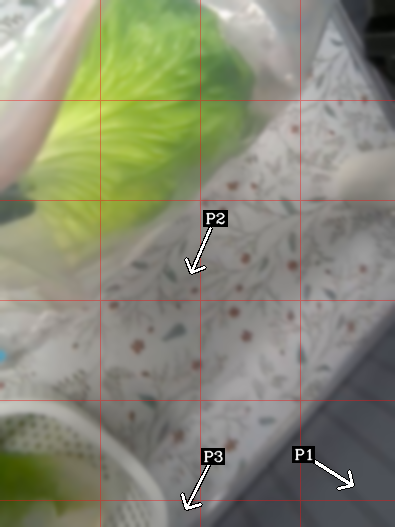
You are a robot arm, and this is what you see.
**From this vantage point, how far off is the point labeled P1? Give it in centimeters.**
46.9

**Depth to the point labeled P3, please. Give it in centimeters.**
49.9

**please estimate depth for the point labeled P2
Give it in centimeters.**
44.1

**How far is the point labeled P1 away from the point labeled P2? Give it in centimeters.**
32.2

